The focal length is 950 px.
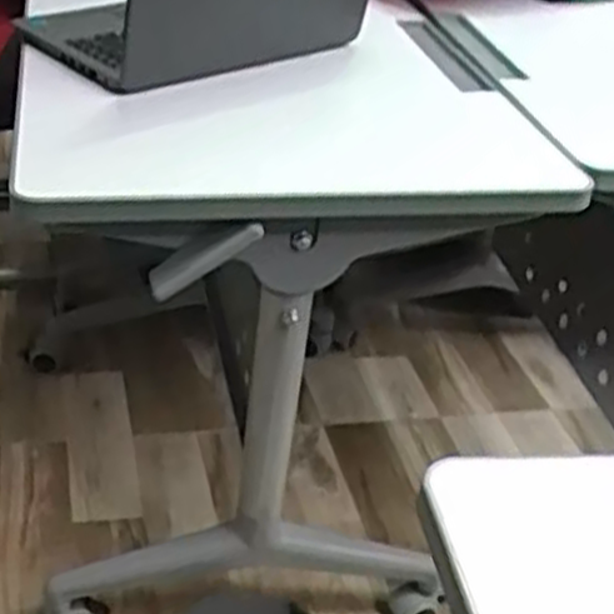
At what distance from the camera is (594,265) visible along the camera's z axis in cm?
133.9

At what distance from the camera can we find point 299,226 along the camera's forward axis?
0.807 m

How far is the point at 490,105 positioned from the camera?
980 mm

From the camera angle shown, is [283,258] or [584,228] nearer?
[283,258]

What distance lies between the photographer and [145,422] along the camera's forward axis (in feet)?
5.178

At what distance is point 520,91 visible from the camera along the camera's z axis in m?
1.005

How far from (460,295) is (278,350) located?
30.80 inches

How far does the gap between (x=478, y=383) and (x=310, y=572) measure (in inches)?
25.36

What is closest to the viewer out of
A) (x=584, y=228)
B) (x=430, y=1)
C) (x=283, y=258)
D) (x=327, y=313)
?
(x=283, y=258)

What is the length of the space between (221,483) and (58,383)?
31.7cm

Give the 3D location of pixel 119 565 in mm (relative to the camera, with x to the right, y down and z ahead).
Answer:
(-218, 301, 1090)

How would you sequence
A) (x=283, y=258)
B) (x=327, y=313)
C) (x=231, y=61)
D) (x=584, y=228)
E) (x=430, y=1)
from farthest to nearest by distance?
(x=327, y=313) > (x=584, y=228) > (x=430, y=1) > (x=231, y=61) > (x=283, y=258)

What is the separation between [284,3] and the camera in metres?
0.942

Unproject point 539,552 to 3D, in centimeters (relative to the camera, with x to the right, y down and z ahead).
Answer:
(13.0, 13.8, 54.7)

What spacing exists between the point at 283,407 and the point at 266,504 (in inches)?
5.93

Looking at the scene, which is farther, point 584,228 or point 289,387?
point 584,228

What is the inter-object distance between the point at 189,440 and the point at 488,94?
696mm

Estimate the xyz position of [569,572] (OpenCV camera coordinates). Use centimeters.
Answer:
(14.7, 14.9, 54.8)

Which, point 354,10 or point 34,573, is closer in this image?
point 354,10

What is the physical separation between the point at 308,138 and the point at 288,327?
20.6cm

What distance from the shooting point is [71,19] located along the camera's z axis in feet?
3.382

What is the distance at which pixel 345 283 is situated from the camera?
159.5cm

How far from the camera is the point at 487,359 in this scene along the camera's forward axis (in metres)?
1.682
